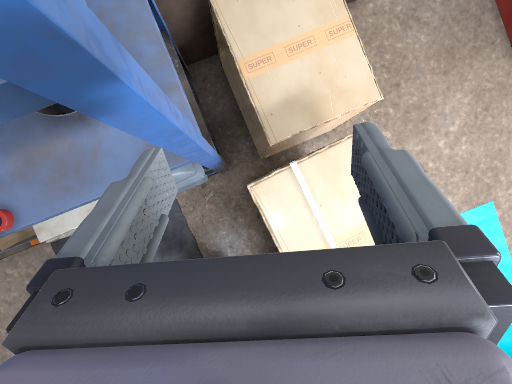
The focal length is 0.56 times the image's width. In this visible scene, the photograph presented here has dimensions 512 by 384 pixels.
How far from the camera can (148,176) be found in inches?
5.19

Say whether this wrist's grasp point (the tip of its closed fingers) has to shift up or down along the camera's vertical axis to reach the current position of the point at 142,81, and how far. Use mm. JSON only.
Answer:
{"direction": "up", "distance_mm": 60}

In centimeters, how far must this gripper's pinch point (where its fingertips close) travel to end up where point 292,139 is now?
75.3

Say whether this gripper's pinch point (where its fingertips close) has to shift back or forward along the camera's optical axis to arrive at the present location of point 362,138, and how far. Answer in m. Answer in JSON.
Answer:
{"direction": "back", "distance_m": 0.026}

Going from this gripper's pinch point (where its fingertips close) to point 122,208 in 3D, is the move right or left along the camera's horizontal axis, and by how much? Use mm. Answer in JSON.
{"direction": "left", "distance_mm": 51}

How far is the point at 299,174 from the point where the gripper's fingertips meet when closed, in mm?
503

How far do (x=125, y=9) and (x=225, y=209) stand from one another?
2.649ft

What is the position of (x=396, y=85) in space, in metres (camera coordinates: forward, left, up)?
(1.244, -0.598, 0.453)

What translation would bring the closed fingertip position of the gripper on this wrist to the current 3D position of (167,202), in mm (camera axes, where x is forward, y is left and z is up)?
(-5, 46, -22)

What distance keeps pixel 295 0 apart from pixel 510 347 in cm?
165.6

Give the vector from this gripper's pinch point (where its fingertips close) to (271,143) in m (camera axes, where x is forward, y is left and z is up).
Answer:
(0.618, -0.040, 0.111)

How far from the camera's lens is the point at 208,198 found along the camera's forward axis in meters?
1.215

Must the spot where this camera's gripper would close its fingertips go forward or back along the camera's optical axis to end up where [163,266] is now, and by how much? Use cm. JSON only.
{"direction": "back", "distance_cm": 8.3}

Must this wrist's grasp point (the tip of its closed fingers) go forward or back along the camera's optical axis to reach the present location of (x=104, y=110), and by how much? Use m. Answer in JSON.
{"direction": "forward", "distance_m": 0.031}

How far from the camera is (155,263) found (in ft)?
0.234

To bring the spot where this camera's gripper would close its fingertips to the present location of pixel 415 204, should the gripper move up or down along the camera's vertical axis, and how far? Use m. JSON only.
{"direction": "down", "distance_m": 0.021}

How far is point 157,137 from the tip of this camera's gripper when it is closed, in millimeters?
176

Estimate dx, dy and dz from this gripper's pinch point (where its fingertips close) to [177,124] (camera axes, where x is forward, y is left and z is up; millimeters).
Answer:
(135, 78, 50)

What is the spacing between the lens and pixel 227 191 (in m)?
1.228

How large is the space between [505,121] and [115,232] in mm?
1656
